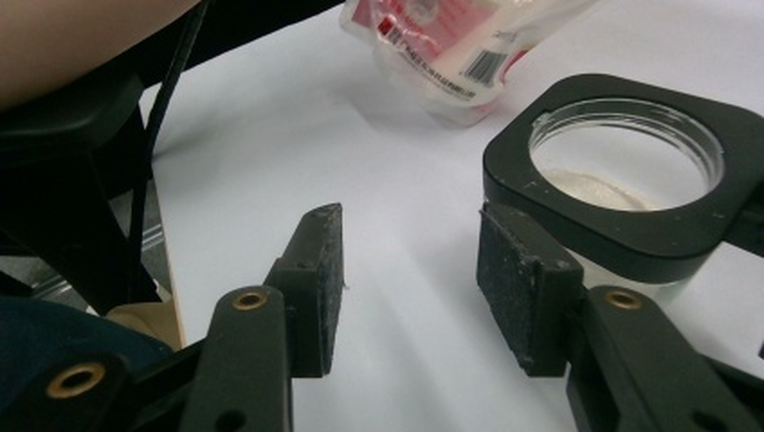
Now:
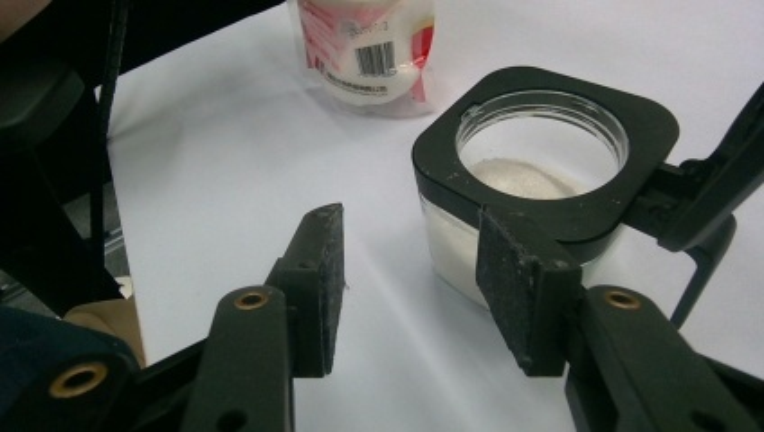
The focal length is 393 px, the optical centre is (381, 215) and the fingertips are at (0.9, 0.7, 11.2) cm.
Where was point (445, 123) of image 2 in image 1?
[517, 130]
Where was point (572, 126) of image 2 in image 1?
[651, 138]
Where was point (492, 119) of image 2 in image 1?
[561, 128]
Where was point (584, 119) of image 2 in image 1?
[666, 130]
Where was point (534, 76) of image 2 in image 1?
[607, 83]
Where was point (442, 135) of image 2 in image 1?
[514, 142]
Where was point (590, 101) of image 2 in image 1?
[673, 110]
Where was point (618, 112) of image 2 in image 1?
[709, 121]
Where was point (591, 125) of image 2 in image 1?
[674, 135]
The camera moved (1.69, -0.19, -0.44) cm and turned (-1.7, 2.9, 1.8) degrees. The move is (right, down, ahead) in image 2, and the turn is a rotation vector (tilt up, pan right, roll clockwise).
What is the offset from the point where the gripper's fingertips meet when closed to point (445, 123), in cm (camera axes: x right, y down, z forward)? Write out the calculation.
Same point in image 1: (517, 130)
Lens distortion: small
Corrected for the turn = (517, 130) rotated by (1.7, -2.9, -1.8) degrees = (493, 115)
Parallax in x = 493 - 445 = 48 px
Pixels from centre = 493 - 381 = 112 px
Depth = (focal length * move right - pixels from centre * move ahead) / parallax = (393 * 1.69 - 112 * (-0.44)) / 48 = (664.17 - (-49.28)) / 48 = 713.45 / 48 = 14.9 cm
Right of the camera = (x - centre x) * depth / focal length = (445 - 381) * 14.9 / 393 = 2.4 cm
Down from the camera = (y - centre y) * depth / focal length = (123 - 215) * 14.9 / 393 = -3.5 cm
From the fingertips = (right, down, depth) - fingertips = (2.4, -3.5, 14.9) - (0.9, 0.7, 11.2) = (1.5, -4.2, 3.7) cm
Is that point where the fingertips would close? no
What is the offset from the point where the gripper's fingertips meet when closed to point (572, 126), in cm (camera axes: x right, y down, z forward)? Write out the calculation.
Same point in image 1: (651, 138)
Lens distortion: small
Corrected for the turn = (651, 138) rotated by (1.7, -2.9, -1.8) degrees = (622, 121)
Parallax in x = 622 - 572 = 50 px
Pixels from centre = 622 - 381 = 241 px
Depth = (focal length * move right - pixels from centre * move ahead) / parallax = (393 * 1.69 - 241 * (-0.44)) / 50 = (664.17 - (-106.04)) / 50 = 770.21 / 50 = 15.4 cm
Right of the camera = (x - centre x) * depth / focal length = (572 - 381) * 15.4 / 393 = 7.5 cm
Down from the camera = (y - centre y) * depth / focal length = (126 - 215) * 15.4 / 393 = -3.5 cm
From the fingertips = (right, down, depth) - fingertips = (7.5, -3.5, 15.4) - (0.9, 0.7, 11.2) = (6.6, -4.2, 4.2) cm
Is that point where the fingertips would close? no
